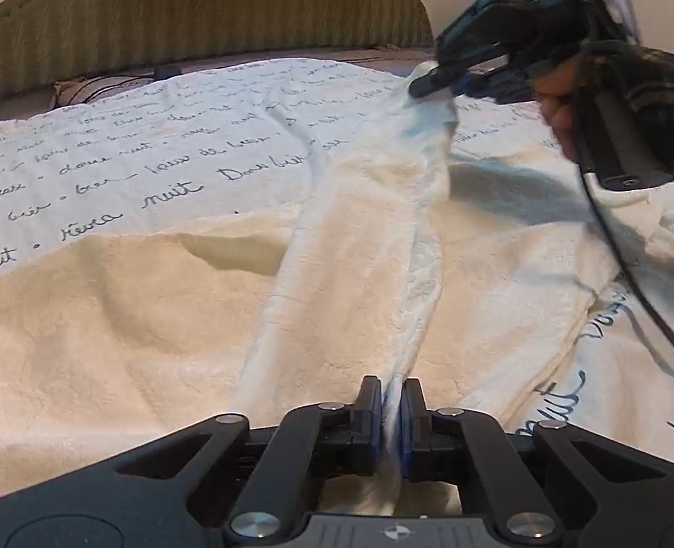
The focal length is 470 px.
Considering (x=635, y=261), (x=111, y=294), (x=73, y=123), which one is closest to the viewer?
(x=111, y=294)

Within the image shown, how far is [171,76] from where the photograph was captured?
1.059m

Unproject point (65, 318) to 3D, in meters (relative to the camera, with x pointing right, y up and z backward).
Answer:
(-0.107, -0.017, -0.162)

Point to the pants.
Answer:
(375, 259)

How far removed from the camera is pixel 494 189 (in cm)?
30.8

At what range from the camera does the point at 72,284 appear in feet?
0.560

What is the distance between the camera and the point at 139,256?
0.189 m

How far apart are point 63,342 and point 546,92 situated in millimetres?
293

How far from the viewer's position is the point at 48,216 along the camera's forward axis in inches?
10.41

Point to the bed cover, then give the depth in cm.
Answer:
[85,151], 38.2 cm

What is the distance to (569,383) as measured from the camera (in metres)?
0.152

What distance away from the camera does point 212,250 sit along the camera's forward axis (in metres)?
0.205

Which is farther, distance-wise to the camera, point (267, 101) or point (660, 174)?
point (267, 101)

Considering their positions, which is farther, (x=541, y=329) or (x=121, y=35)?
(x=121, y=35)

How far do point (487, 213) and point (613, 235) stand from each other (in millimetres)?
85

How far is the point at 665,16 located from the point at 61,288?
211.3 centimetres

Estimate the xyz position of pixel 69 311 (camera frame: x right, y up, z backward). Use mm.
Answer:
(-107, -14, -165)

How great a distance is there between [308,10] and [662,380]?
1837mm

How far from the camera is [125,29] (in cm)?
120.1
